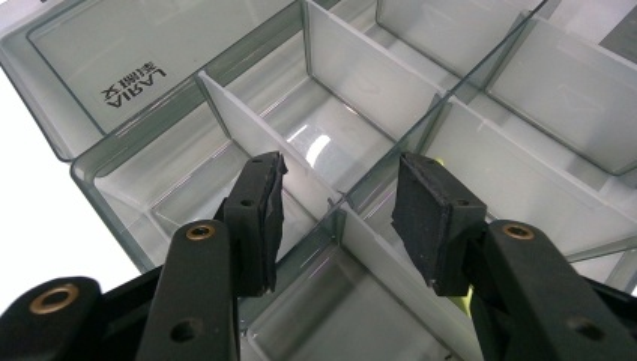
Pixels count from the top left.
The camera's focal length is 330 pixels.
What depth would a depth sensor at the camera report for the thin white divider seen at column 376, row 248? About 8.5 cm
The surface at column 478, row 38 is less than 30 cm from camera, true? Yes
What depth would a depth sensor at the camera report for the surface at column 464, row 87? About 11.0 cm
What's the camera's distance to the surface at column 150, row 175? About 13.7 cm
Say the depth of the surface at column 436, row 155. About 12.4 cm
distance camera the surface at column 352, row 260 About 12.0 cm
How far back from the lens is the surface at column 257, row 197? About 6.6 cm
